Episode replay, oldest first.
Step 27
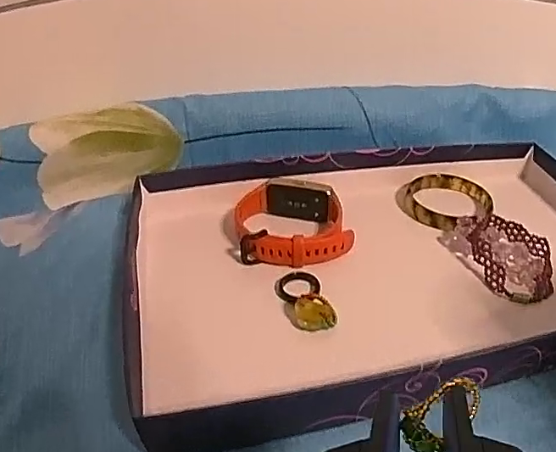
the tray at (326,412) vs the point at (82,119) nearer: The tray at (326,412)
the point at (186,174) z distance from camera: 34 cm
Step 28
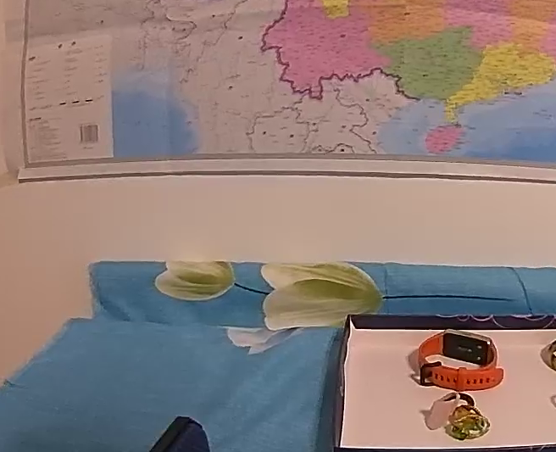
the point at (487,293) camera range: 49 cm
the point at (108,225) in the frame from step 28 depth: 59 cm
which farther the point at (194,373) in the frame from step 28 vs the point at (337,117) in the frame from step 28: The point at (337,117) in the frame from step 28
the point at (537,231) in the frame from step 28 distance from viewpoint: 49 cm
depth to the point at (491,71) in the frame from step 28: 46 cm
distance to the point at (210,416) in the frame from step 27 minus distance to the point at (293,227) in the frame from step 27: -14 cm
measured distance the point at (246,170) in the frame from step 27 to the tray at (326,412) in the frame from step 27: 18 cm
